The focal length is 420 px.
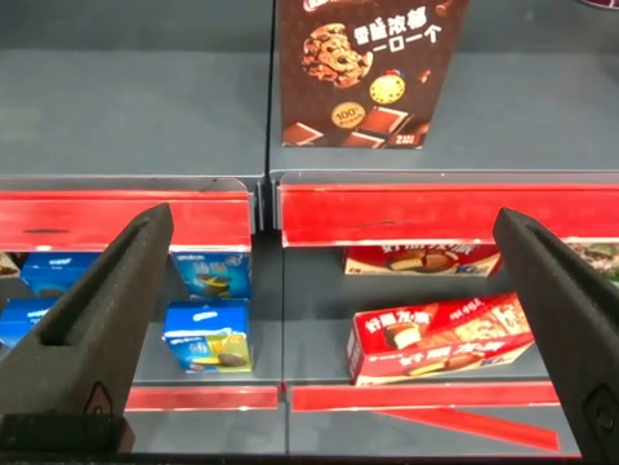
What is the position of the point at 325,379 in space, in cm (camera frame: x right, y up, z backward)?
(2.1, -19.8, -56.9)

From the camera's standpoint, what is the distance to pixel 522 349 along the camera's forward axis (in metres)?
0.56

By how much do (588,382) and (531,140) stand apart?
0.24 meters

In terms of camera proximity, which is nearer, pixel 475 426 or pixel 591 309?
pixel 591 309

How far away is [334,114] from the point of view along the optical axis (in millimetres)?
254

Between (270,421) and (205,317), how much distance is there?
0.868 ft

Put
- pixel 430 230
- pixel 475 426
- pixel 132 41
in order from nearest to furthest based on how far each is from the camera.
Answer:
pixel 430 230 < pixel 132 41 < pixel 475 426

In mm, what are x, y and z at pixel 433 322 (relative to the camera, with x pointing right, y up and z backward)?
(153, -111, -521)

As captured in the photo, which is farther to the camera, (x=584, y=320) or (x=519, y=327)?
(x=519, y=327)

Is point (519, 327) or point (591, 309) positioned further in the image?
point (519, 327)

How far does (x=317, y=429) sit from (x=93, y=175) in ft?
1.86

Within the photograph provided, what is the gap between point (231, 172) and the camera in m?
0.26

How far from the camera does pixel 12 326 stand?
480 millimetres

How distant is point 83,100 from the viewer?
0.30m

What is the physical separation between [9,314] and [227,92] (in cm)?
39.6

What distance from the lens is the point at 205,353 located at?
51.6cm

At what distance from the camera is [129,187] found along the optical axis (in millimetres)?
262

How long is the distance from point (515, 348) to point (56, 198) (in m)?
0.54

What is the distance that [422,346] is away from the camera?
1.655 ft

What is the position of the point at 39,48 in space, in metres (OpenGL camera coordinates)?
(-0.220, 0.150, -0.339)

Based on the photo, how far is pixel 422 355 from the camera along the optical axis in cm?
51.8

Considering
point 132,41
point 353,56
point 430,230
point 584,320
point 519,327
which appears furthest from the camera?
point 519,327

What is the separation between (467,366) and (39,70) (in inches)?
22.76
